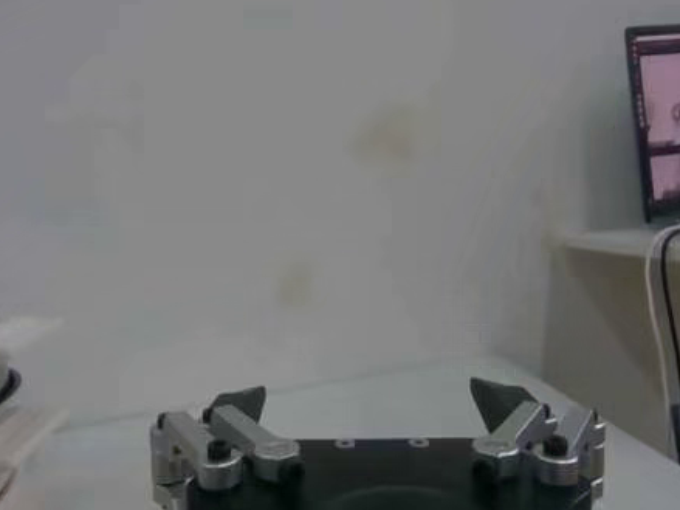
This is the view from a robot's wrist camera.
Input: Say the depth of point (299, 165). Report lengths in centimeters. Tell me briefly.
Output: Point (299, 165) has a depth from the camera of 67.8 cm.
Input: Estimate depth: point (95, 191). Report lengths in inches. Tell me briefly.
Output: The estimated depth of point (95, 191) from the camera is 25.0 in.
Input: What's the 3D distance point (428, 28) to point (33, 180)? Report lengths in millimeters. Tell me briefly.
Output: In the real scene, point (428, 28) and point (33, 180) are separated by 540 mm, point to point.
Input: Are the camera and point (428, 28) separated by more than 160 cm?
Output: No
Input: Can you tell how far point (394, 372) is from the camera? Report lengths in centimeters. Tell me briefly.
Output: In camera coordinates, point (394, 372) has a depth of 71.1 cm.
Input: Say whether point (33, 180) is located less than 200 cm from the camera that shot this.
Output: Yes
